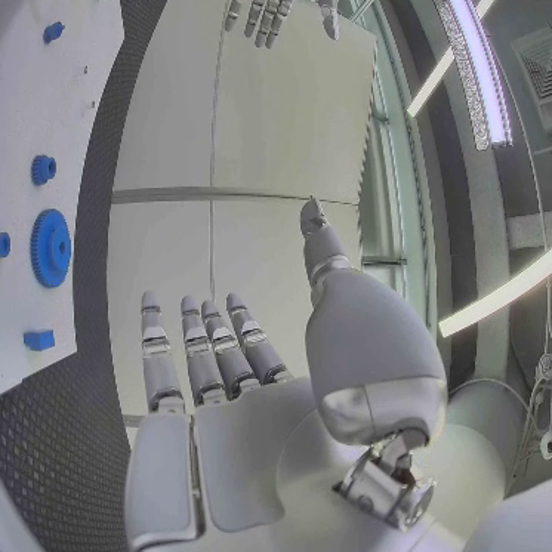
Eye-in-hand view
**How far away does the spot at pixel x=318, y=162 sit from the point where this was shot?
[A] 97.9 centimeters
[B] 56.9 centimeters**
A

**What's the camera depth reading for the spot at pixel x=240, y=184?
[A] 92.9 centimeters
[B] 235.4 centimeters
[C] 147.9 centimeters**
A

**Is the spot at pixel x=199, y=249 more than 70 centimeters from where the picture was taken?
[A] No
[B] Yes**
B

